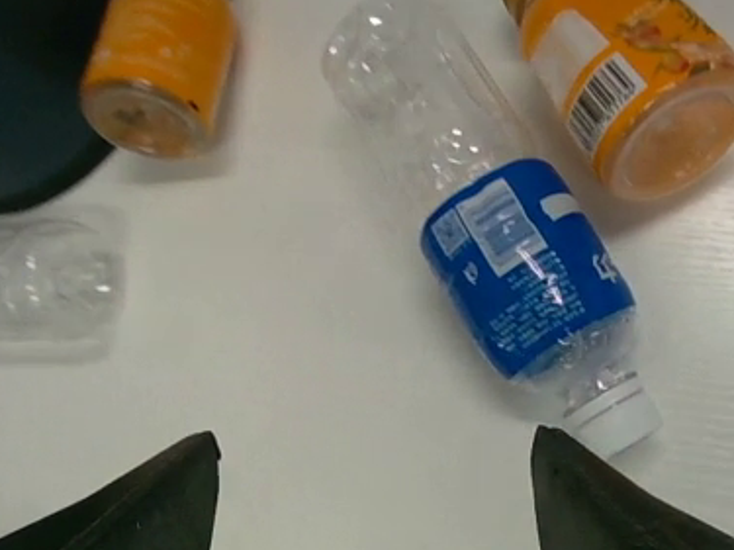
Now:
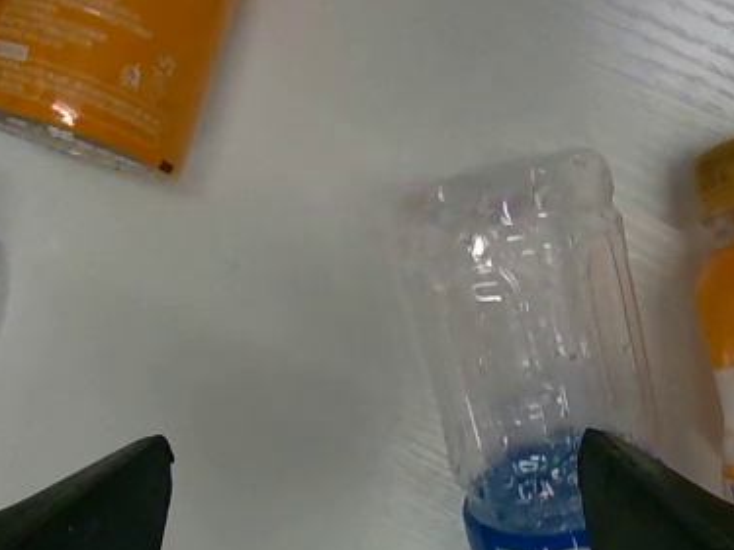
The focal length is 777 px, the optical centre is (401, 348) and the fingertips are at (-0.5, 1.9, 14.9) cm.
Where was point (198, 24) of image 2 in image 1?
[201, 29]
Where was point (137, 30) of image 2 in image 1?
[166, 31]
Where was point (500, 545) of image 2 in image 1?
[432, 222]
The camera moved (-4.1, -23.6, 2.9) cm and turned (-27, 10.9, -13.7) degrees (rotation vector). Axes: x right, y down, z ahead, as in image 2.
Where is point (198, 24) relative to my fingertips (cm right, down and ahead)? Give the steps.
In image 1: (201, 29)
Lens distortion: small
Without the rotation = (201, 29) rotated by (27, -10.9, 13.7) degrees = (85, -710)
Parallax in y = -710 - 24 = -734 px
Pixels from centre = -710 - 348 = -1058 px
Depth = (focal length * move down - pixels from centre * move ahead) / parallax = (777 * (-23.6) - (-1058) * 2.9) / (-734) = (-18337.2 - (-3068.2)) / (-734) = -15269 / (-734) = 20.8 cm
Right of the camera = (x - centre x) * depth / focal length = (198 - 401) * 20.8 / 777 = -5.4 cm
Down from the camera = (y - centre y) * depth / focal length = (24 - 348) * 20.8 / 777 = -8.7 cm
Offset = (right, down, depth) - fingertips = (-5.4, -8.7, 20.8) - (-0.5, 1.9, 14.9) = (-4.9, -10.6, 5.9) cm
Between the fingers? no
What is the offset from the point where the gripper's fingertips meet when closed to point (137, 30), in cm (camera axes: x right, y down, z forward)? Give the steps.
In image 1: (166, 31)
Lens distortion: small
Without the rotation = (166, 31) rotated by (27, -10.9, 13.7) degrees = (26, -734)
Parallax in y = -734 - 30 = -764 px
Pixels from centre = -734 - 348 = -1082 px
Depth = (focal length * move down - pixels from centre * move ahead) / parallax = (777 * (-23.6) - (-1082) * 2.9) / (-764) = (-18337.2 - (-3137.8)) / (-764) = -15199.4 / (-764) = 19.9 cm
Right of the camera = (x - centre x) * depth / focal length = (137 - 401) * 19.9 / 777 = -6.8 cm
Down from the camera = (y - centre y) * depth / focal length = (30 - 348) * 19.9 / 777 = -8.1 cm
Offset = (right, down, depth) - fingertips = (-6.8, -8.1, 19.9) - (-0.5, 1.9, 14.9) = (-6.3, -10.0, 5.0) cm
Between the fingers? no
